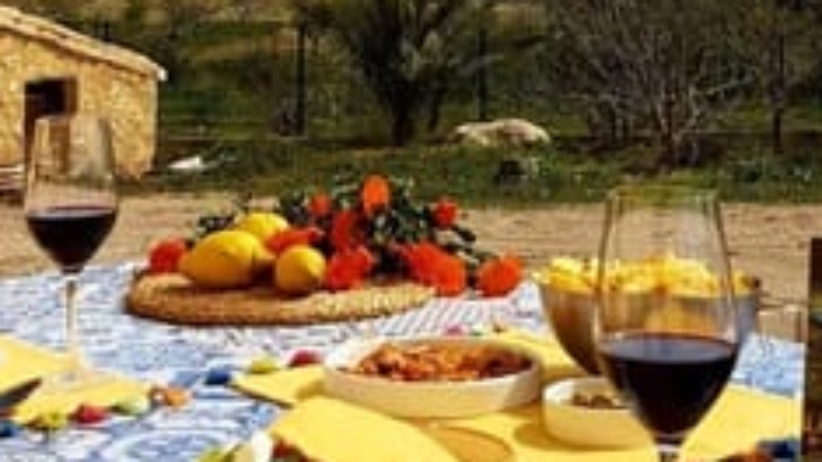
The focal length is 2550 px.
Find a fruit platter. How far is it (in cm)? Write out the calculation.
Position in the image: (316, 260)
Endpoints: (131, 281), (512, 257)
Apparent size = √((512 − 131)² + (281 − 257)²) = 382 px
Real size ≈ 33.9 cm
Distance from the camera = focal length × real size / apparent size = 2550 × 33.9 / 382 = 226.3 cm
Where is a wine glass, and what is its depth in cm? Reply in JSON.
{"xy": [669, 351], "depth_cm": 129.8}
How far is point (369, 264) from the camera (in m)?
2.231
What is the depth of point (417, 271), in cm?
226.2
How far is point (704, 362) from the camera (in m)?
1.301
